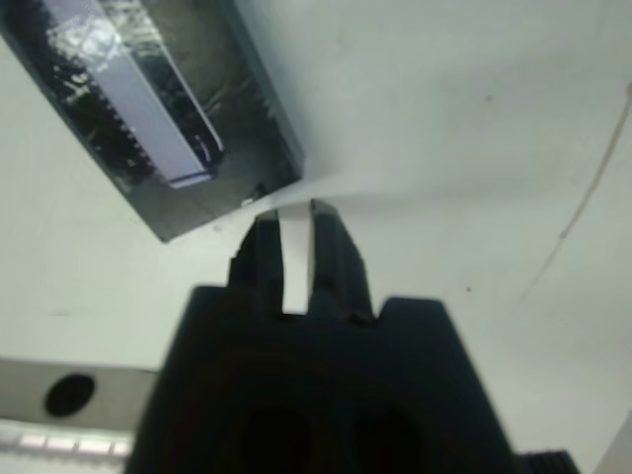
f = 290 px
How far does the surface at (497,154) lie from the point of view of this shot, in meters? ~0.105 m.
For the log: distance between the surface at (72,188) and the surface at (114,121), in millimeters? ~49 mm.
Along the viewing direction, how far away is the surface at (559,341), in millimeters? ~146 mm.
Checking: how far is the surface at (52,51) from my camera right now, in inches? ~3.2 in.
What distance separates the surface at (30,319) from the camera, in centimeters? ~15.6 cm.
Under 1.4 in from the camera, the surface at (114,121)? No.
